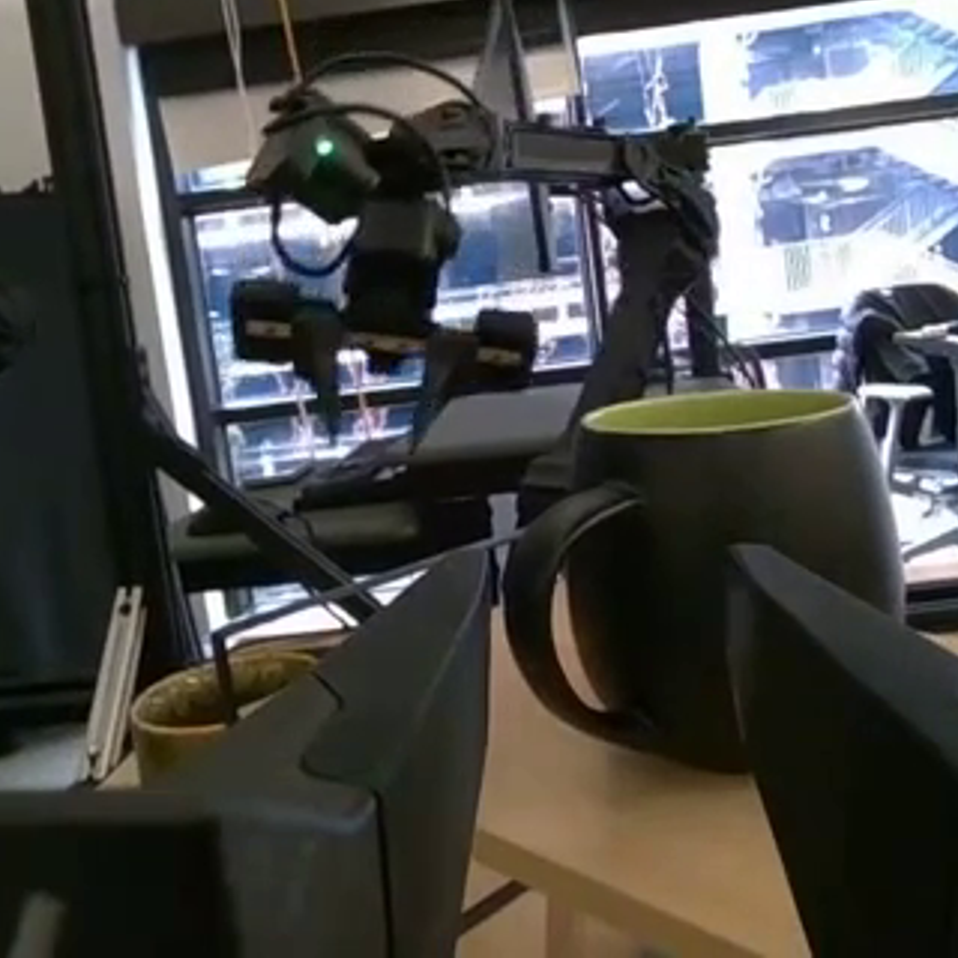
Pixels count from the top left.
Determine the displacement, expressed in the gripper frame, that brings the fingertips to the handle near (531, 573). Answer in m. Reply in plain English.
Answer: It's 0.010 meters to the left, 0.074 meters down and 0.133 meters forward in the gripper's frame.
